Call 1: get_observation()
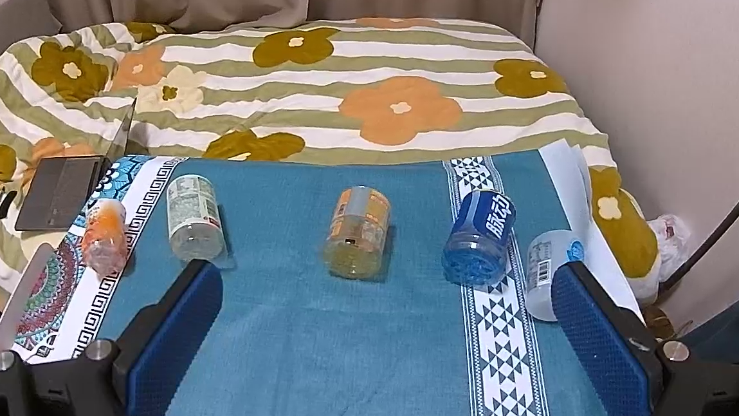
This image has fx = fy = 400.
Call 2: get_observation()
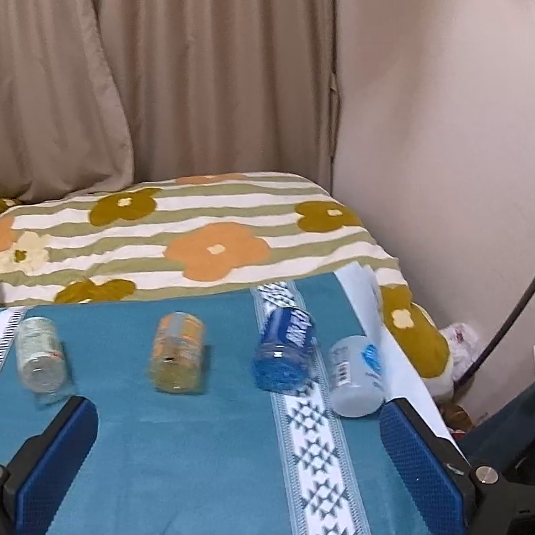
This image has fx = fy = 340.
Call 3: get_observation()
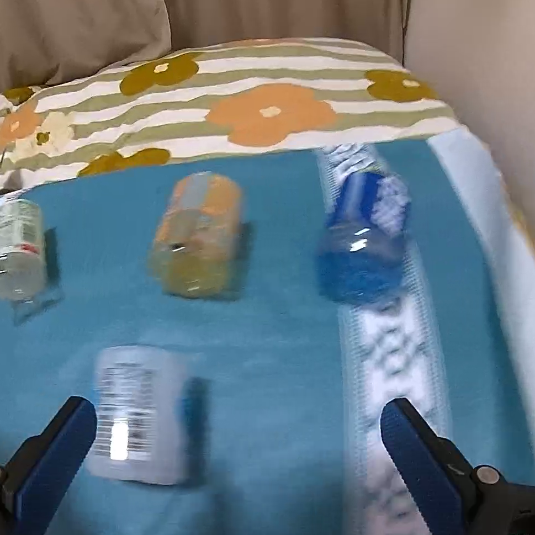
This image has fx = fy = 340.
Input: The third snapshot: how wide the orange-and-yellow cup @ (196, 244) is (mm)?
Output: Around 61 millimeters.
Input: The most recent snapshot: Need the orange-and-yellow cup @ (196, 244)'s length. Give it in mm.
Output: Around 99 millimeters.
